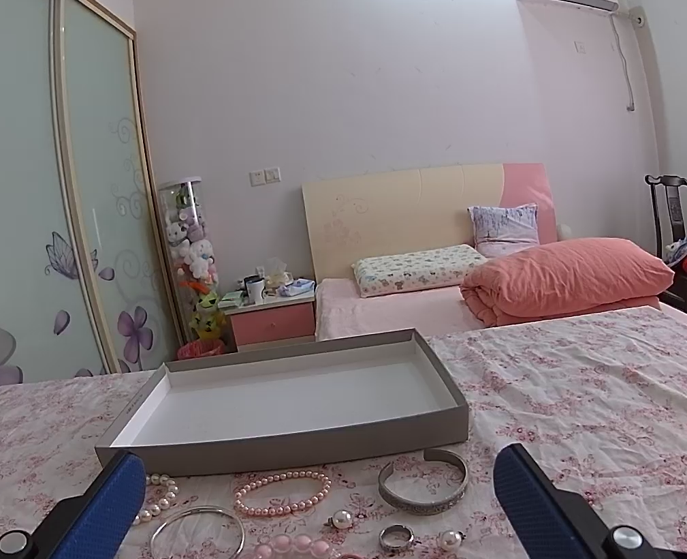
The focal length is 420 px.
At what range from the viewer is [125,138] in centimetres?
201.1

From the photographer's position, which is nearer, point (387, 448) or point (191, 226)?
point (387, 448)

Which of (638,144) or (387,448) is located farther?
(638,144)

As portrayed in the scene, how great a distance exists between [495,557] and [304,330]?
1.947 meters

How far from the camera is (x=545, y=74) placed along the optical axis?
7.470 ft

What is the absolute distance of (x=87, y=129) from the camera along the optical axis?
1608 millimetres

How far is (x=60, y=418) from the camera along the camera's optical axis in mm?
436

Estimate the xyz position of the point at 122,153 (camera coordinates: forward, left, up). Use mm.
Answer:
(1972, 1168, 710)

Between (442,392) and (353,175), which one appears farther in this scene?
(353,175)

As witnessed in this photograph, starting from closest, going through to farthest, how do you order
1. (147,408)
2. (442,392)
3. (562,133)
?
(442,392) → (147,408) → (562,133)

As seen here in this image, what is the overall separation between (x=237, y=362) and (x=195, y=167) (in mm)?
2090

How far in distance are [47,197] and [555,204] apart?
107.13 inches

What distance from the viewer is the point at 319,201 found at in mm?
2305

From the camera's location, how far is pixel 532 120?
2329 millimetres

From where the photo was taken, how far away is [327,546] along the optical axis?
0.708 feet

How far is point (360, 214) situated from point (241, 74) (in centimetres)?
109.6

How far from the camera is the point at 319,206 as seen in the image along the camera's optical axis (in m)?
2.307

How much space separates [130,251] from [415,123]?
172.2 cm

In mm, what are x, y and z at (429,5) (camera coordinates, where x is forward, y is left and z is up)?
(2183, -553, 1720)

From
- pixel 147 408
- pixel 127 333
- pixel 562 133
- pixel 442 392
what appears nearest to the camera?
pixel 442 392

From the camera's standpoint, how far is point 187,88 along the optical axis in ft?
7.277

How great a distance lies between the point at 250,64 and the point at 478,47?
1384mm

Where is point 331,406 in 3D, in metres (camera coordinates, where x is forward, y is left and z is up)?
(0.404, 0.012, -0.125)
